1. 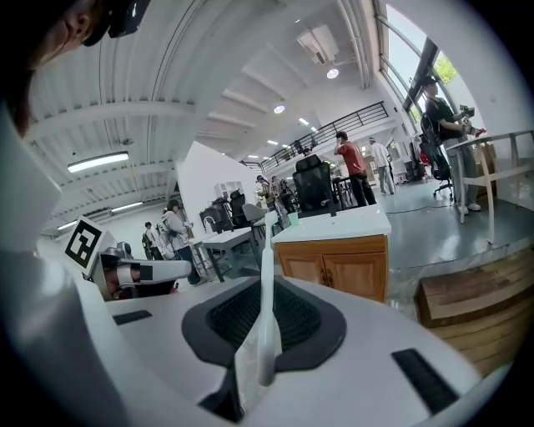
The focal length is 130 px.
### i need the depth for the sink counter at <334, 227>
2.0 ft

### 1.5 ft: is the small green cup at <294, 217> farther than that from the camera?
yes

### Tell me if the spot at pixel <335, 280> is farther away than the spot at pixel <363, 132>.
no

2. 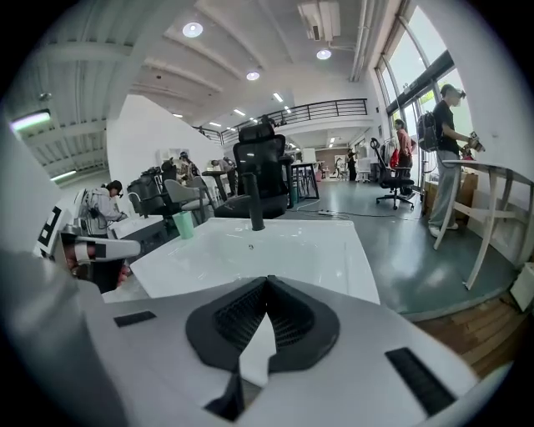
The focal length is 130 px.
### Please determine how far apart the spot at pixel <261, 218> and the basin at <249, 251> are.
0.4 ft

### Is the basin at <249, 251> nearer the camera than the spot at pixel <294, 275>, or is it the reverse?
the spot at pixel <294, 275>

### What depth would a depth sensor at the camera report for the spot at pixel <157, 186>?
5.8 ft

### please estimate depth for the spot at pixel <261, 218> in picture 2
1.4 ft

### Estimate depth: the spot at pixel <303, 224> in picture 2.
1.3 ft

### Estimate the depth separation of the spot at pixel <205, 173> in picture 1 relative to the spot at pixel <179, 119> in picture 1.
6.2 ft

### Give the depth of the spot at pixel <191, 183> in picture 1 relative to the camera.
9.4 ft

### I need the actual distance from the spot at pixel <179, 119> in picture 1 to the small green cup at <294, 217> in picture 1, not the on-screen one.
7.6 ft

